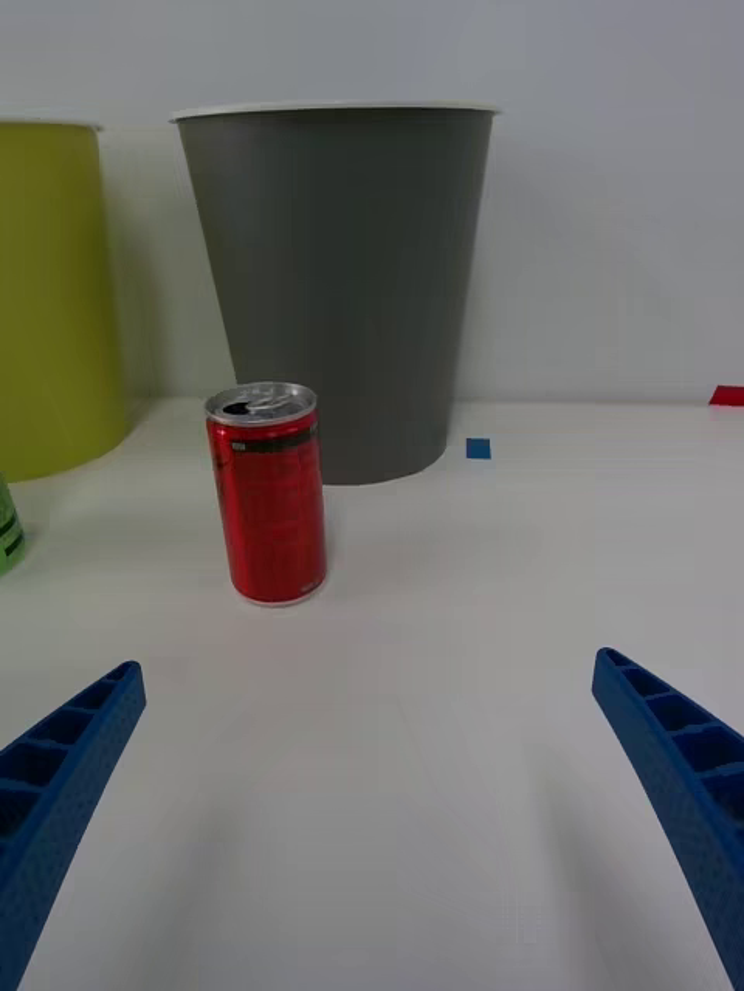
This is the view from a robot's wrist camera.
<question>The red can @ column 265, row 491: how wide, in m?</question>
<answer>0.050 m</answer>
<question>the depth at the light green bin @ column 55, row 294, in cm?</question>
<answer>40.4 cm</answer>
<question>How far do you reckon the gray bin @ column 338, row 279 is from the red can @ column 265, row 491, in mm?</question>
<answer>150 mm</answer>
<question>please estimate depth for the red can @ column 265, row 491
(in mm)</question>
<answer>283 mm</answer>
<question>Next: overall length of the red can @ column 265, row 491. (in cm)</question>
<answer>11.4 cm</answer>
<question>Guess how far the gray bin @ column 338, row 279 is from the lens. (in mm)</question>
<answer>358 mm</answer>
